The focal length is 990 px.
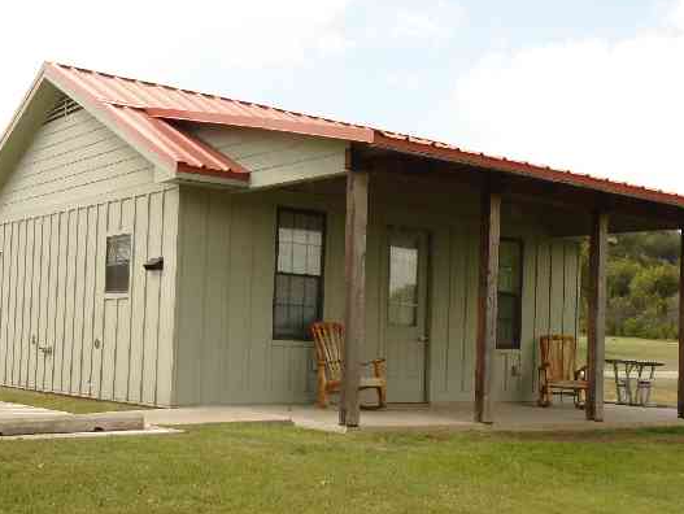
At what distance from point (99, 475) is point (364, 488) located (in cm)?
179

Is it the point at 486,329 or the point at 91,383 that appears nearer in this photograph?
the point at 486,329

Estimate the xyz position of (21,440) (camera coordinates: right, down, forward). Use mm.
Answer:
(-2346, 1342, 7110)

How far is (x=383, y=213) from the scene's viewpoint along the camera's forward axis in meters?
12.2

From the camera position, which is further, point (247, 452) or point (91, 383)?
point (91, 383)

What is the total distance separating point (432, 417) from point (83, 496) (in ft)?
17.6

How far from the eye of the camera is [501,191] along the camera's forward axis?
1027 cm

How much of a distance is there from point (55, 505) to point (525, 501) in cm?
334

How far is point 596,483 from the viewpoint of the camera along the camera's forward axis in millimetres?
8015

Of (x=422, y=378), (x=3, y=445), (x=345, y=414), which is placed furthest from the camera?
(x=422, y=378)

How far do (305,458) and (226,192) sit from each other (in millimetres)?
4241

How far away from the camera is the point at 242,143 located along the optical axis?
10.7 metres

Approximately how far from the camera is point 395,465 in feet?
24.9

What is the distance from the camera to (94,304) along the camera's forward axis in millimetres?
12111

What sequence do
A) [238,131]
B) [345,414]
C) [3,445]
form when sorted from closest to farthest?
[3,445] < [345,414] < [238,131]

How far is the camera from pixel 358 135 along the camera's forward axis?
28.2 feet

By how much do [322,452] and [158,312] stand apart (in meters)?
3.69

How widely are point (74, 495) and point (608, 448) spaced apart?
5642mm

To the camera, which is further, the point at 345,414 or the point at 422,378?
the point at 422,378

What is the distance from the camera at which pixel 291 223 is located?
37.6 ft

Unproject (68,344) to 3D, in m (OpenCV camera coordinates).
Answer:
(-3.56, 1.14, 12.71)

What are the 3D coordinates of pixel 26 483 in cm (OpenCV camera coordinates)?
(-188, 135, 579)

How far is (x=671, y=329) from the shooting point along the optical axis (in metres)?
58.5
